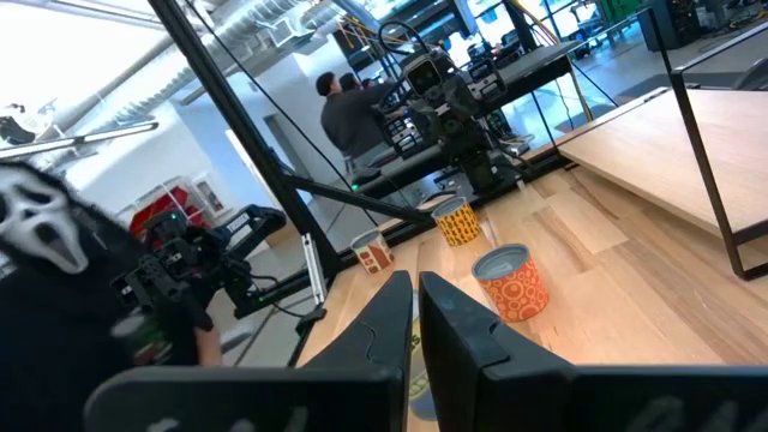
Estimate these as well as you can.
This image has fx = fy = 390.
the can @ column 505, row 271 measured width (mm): 55
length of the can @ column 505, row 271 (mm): 78
